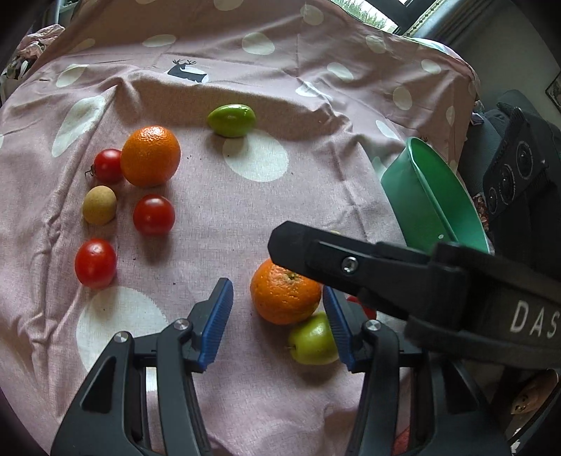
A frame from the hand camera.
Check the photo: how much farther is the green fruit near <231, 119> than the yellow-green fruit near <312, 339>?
68 mm
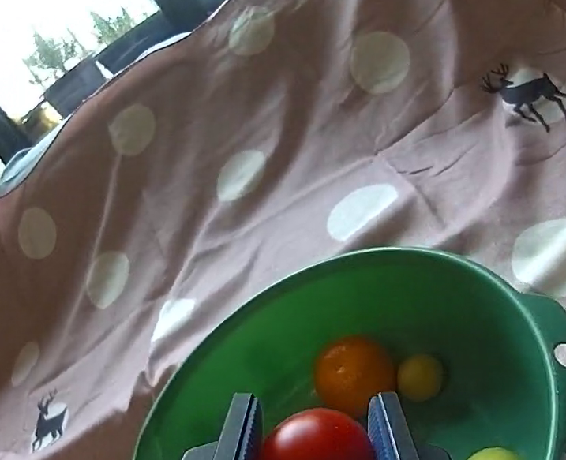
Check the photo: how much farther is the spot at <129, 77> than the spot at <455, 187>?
249 mm
